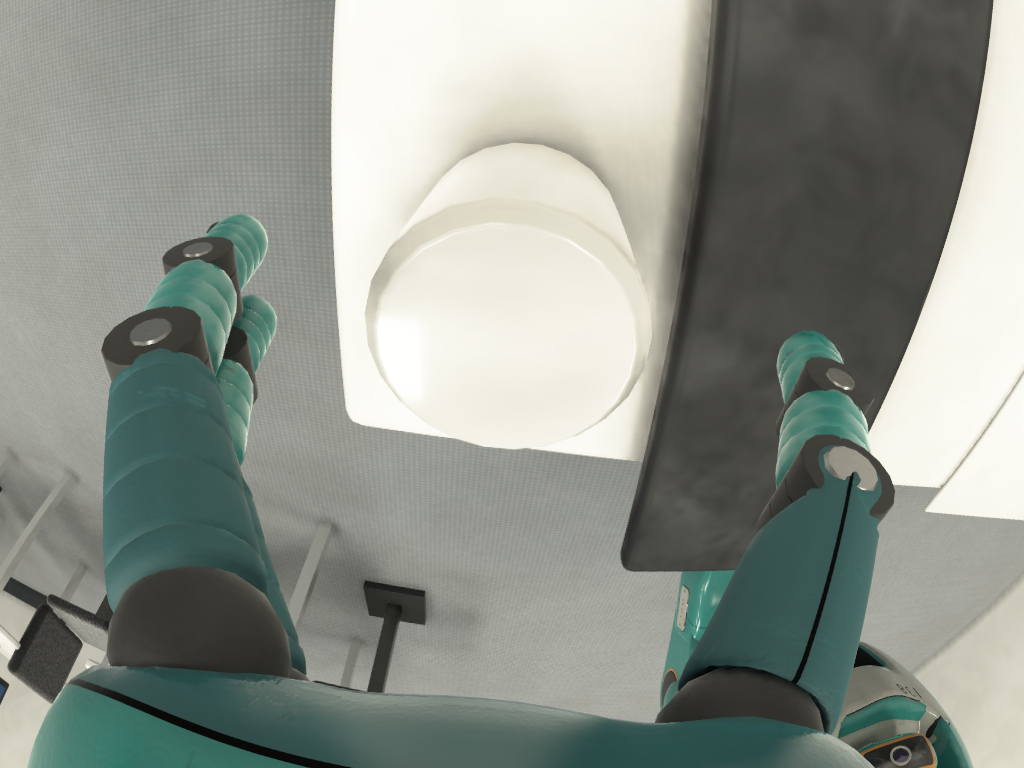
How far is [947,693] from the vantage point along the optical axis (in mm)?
1934

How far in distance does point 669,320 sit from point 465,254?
140 mm

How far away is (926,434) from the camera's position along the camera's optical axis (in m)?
0.27

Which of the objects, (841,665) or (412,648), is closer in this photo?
(841,665)

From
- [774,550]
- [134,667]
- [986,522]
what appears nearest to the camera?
[134,667]

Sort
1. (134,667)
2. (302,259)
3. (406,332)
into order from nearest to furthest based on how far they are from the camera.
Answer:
(134,667) < (406,332) < (302,259)

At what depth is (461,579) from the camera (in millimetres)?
1688

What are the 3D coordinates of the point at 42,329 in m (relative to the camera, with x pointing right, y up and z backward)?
(-1.459, 0.169, -1.196)

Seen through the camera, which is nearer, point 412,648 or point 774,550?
point 774,550

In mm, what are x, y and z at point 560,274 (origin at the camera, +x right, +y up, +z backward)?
(13, 28, -136)

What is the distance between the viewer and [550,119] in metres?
0.19

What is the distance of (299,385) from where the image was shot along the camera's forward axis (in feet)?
4.07

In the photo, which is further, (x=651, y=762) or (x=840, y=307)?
(x=840, y=307)

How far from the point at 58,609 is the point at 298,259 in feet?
5.72

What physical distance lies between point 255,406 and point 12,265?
940 millimetres

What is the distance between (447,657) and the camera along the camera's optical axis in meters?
2.09

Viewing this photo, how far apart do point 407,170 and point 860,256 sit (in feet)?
0.65

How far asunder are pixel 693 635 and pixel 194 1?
1.40 m

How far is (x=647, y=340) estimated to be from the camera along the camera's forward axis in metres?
0.15

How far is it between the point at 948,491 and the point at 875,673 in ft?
0.99

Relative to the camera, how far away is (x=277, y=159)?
35.81 inches

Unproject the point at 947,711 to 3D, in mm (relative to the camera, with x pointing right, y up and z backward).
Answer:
(2462, -1851, -1878)

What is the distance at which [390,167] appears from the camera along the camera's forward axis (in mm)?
209
